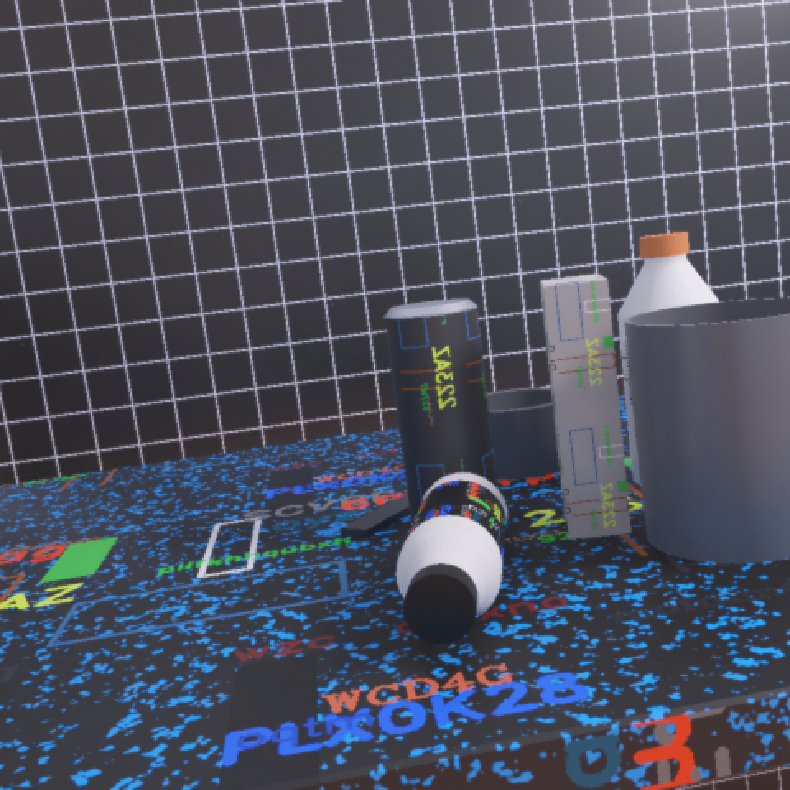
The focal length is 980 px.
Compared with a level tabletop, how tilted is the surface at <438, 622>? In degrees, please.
Around 90 deg.
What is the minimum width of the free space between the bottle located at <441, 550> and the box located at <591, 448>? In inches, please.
Around 1.3 inches.
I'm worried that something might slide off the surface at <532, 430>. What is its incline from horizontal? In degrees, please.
Around 90 deg.
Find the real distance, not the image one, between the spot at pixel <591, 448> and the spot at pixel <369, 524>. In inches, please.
Around 5.9 inches.
